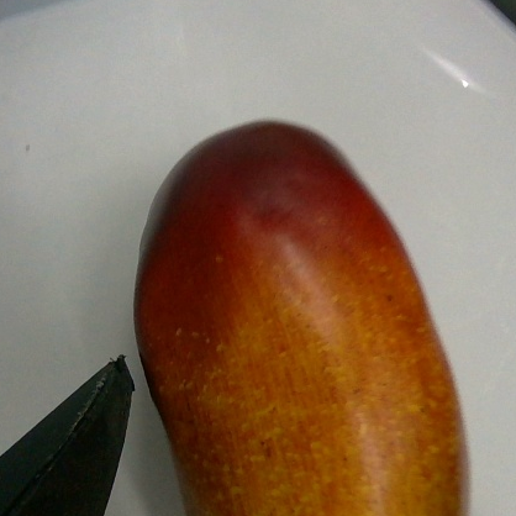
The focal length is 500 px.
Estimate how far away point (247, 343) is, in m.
0.08
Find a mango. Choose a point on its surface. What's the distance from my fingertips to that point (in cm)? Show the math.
Where the fingertips would meet: pixel (327, 366), depth: about 10.0 cm
Mango: pixel (299, 356), depth: about 8.0 cm
Ahead = object depth - fingertip depth = 8.0 - 10.0 = -2.0 cm
Right of the fingertips: about -0.6 cm
Down from the fingertips: about -0.6 cm
Distance = sqrt(ahead^2 + right^2 + down^2) = sqrt((-2.0)^2 + (-0.6)^2 + (-0.6)^2) = 2.2 cm
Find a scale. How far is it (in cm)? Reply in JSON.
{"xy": [14, 183], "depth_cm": 16.7}
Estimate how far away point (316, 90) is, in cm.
19.6
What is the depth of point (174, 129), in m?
0.18
